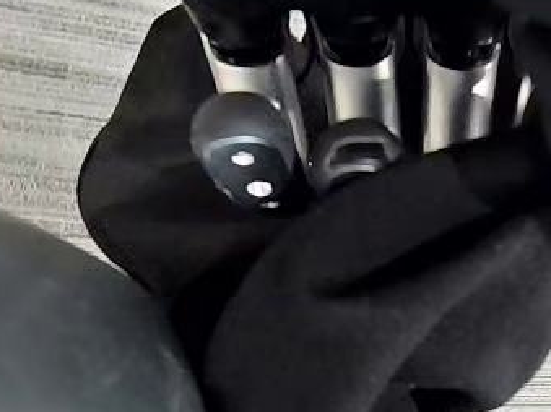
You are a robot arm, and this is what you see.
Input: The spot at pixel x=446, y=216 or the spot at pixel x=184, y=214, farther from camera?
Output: The spot at pixel x=184, y=214 is further away.
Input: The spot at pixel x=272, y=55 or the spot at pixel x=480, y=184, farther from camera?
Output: The spot at pixel x=272, y=55 is further away.
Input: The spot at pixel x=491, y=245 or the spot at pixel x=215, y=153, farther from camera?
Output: The spot at pixel x=215, y=153 is further away.
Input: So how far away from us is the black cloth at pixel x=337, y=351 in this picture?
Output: Approximately 8.3 centimeters.
